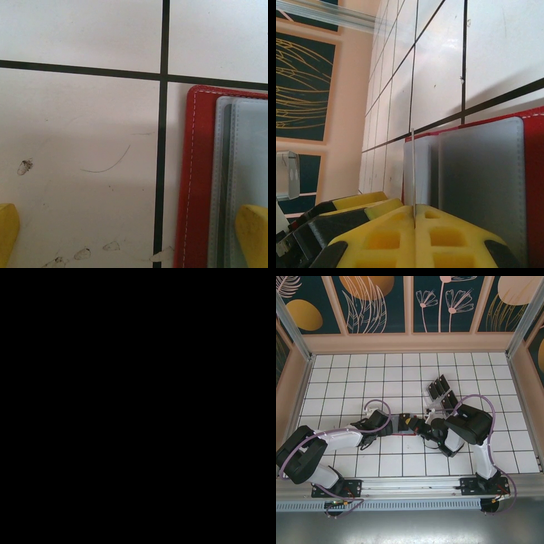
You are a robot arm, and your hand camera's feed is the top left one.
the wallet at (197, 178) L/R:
right
